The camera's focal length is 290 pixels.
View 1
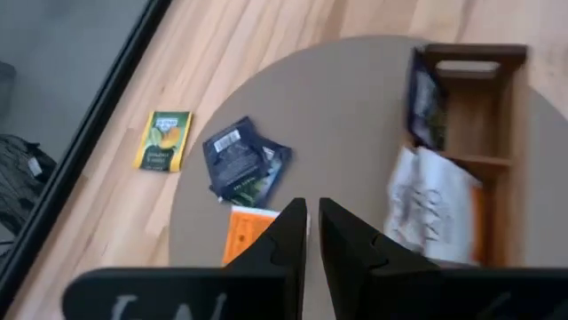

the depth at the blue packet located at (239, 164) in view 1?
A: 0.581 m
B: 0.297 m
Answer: B: 0.297 m
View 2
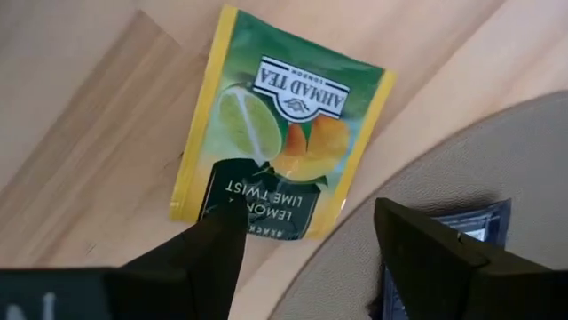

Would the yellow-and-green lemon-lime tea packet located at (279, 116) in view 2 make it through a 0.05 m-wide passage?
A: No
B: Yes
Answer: A: No
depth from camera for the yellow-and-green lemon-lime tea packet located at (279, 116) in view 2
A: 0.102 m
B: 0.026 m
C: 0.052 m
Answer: A: 0.102 m
